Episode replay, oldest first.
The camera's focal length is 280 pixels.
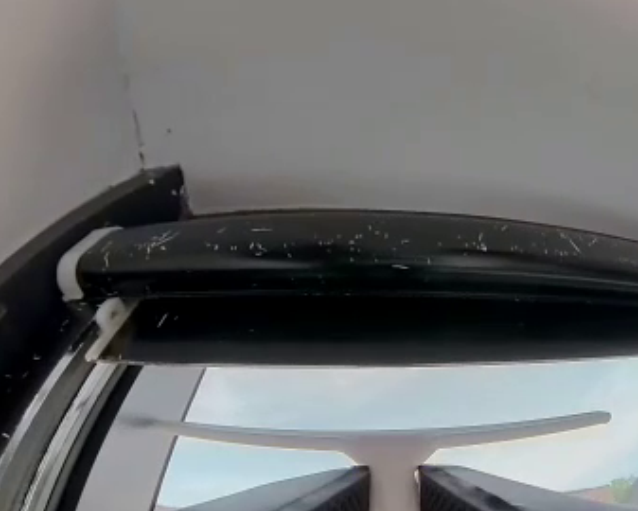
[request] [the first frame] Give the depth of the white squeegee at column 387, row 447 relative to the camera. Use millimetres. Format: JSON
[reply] {"result_mm": 93}
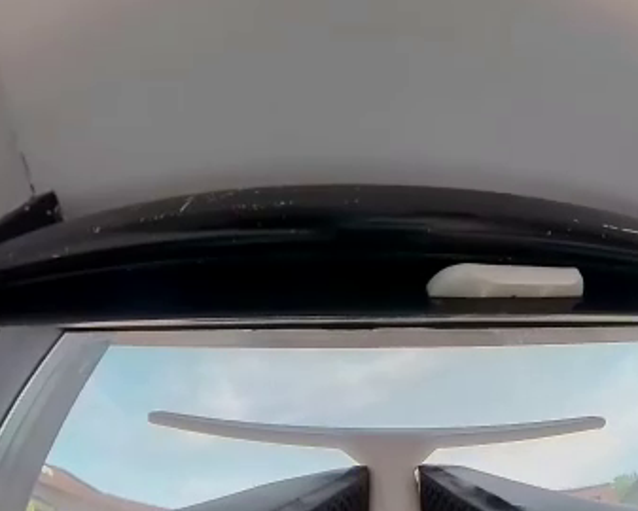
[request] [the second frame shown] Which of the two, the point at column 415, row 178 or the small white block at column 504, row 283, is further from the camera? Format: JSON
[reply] {"result": "point at column 415, row 178"}
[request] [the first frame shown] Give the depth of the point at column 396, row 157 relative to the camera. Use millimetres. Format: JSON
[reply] {"result_mm": 228}
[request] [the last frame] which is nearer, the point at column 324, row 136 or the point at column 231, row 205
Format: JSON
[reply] {"result": "point at column 231, row 205"}
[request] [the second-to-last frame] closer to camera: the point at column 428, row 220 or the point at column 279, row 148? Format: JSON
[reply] {"result": "point at column 428, row 220"}
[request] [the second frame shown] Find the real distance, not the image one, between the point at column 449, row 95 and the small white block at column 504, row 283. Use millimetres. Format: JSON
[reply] {"result_mm": 177}
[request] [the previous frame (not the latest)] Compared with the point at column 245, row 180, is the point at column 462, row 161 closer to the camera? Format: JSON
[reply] {"result": true}
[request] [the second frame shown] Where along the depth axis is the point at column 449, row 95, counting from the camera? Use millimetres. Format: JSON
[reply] {"result_mm": 208}
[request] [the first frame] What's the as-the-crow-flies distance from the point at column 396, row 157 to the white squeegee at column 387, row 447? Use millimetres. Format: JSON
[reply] {"result_mm": 209}
